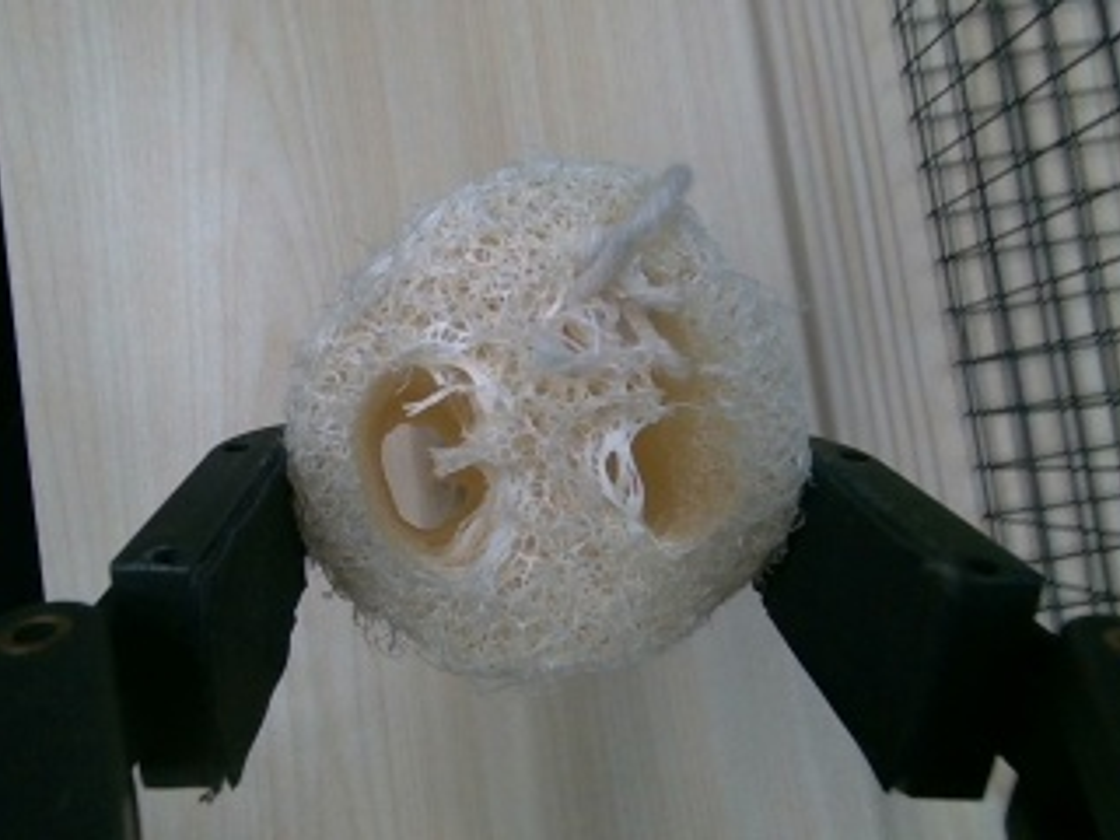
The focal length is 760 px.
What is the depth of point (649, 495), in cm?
8.8
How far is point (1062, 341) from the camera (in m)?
0.197
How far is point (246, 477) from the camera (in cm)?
8.4
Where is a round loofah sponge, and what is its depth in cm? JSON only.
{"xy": [547, 432], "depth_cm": 8.1}
